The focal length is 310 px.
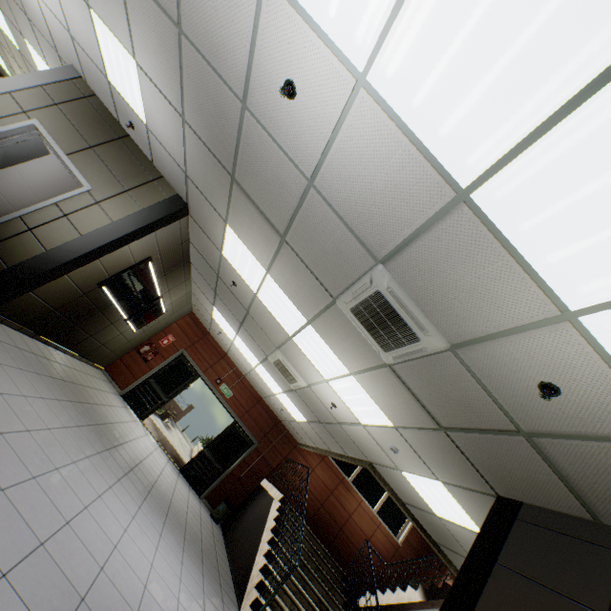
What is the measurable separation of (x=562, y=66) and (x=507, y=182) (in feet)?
1.74

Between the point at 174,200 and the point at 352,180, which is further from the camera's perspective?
the point at 174,200

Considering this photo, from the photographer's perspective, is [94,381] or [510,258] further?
[94,381]

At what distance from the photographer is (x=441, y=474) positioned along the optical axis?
14.1 ft

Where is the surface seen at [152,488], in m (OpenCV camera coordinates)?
(-2.84, 3.38, 5.65)

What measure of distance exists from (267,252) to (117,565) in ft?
12.2

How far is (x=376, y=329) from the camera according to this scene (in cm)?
336

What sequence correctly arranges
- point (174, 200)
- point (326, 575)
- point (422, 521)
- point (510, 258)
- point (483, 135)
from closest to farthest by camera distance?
1. point (483, 135)
2. point (510, 258)
3. point (174, 200)
4. point (422, 521)
5. point (326, 575)

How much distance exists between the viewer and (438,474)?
14.4ft

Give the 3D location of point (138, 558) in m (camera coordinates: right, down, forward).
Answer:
(-1.85, 2.80, 3.39)

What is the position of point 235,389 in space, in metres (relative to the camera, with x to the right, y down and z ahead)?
(-2.44, 2.91, 10.63)

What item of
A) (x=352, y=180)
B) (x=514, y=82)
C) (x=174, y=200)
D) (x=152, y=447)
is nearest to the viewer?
(x=514, y=82)

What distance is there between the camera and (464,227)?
2.06 metres

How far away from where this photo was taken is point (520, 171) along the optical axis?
166 centimetres

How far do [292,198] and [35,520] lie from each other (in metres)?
3.51

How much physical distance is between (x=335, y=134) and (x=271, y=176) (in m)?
1.05

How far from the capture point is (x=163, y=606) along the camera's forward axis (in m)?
3.14

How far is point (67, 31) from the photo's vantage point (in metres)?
4.96

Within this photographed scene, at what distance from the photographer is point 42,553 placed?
2193 millimetres

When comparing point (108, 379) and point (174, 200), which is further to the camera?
point (108, 379)

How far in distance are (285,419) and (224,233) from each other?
6.99 metres

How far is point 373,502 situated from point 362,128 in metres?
12.4

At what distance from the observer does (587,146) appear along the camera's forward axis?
4.66 feet
